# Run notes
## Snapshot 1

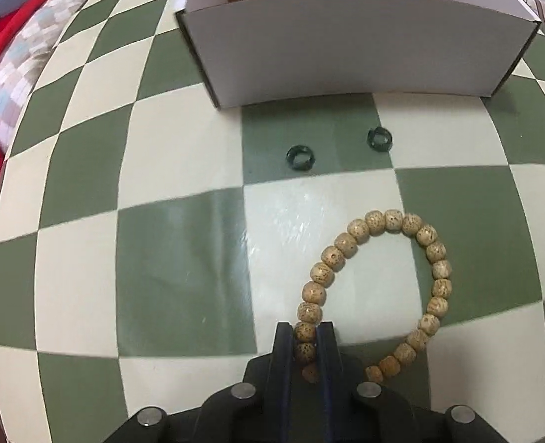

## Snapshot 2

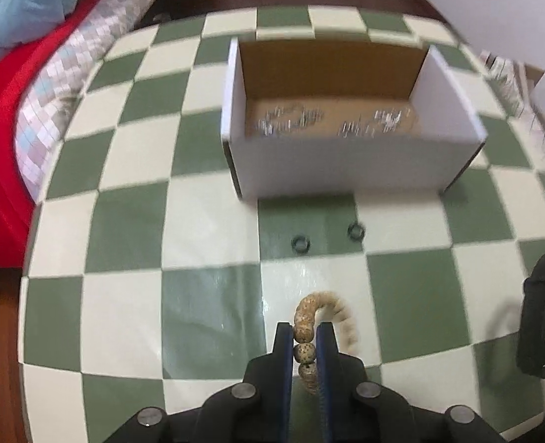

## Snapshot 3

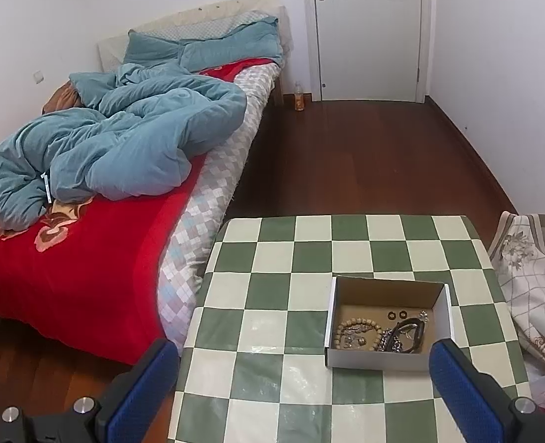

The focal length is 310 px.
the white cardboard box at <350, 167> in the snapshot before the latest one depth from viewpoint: 0.210 m.
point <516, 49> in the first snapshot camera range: 0.110 m.
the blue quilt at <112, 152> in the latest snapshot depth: 0.721 m.
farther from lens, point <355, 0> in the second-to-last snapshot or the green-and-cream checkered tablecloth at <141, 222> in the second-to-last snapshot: Point <355, 0> in the second-to-last snapshot.
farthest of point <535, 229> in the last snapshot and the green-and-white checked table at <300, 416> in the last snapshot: Point <535, 229> in the last snapshot.
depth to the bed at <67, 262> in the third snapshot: 0.612 m.
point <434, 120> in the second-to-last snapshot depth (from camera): 0.243 m.
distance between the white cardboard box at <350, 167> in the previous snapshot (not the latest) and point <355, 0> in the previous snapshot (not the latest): 1.662 m.
